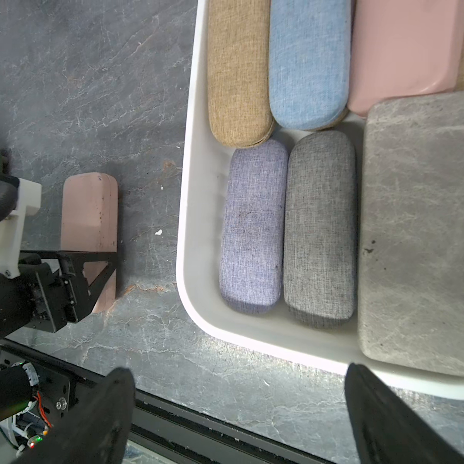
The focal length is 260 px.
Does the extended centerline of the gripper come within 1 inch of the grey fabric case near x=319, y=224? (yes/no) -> No
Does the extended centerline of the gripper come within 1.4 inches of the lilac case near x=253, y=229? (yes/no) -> Yes
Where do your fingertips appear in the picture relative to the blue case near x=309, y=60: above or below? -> Below
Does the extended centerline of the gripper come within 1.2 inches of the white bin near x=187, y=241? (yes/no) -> No
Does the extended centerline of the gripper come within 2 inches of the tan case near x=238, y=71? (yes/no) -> No
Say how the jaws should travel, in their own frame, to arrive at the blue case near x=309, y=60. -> Right 1.9 inches, up 4.2 inches, forward 6.3 inches
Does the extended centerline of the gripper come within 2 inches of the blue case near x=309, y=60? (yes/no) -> No
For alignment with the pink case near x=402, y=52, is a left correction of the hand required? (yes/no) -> No
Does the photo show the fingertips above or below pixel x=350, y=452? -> Above
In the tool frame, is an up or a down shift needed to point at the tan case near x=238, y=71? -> Up
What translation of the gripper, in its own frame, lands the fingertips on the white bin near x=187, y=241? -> Left 1.9 inches, down 1.0 inches, forward 5.7 inches
